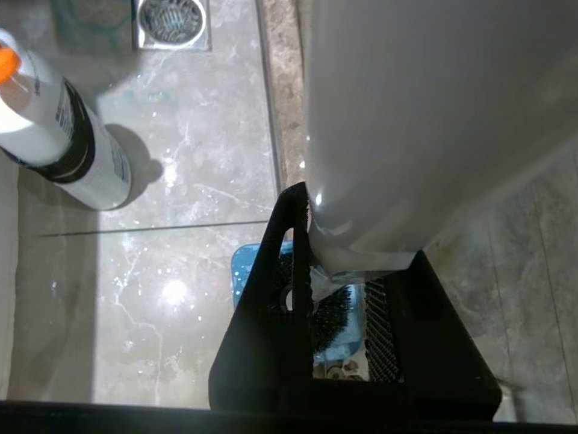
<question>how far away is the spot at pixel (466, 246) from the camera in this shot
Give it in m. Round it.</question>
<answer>Somewhere near 0.52 meters.</answer>
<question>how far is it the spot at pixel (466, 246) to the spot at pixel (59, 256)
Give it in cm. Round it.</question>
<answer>Around 51 centimeters.</answer>
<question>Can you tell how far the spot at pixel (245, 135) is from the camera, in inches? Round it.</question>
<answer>Its depth is about 20 inches.</answer>
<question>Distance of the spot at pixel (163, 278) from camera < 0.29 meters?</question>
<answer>no</answer>
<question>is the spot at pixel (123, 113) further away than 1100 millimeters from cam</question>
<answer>no</answer>
